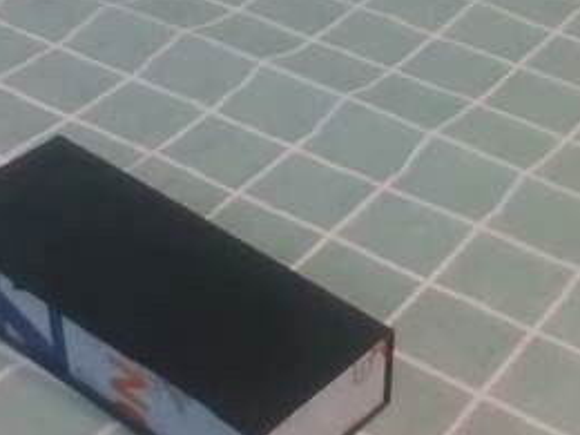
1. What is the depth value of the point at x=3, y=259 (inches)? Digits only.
18.7
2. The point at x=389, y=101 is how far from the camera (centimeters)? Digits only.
61.7
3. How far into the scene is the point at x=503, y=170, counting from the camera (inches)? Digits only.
22.7
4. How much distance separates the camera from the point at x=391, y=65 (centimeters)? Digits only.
64.0
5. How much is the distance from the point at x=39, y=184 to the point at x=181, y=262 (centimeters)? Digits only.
7.0
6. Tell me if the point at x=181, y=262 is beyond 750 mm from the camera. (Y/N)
N
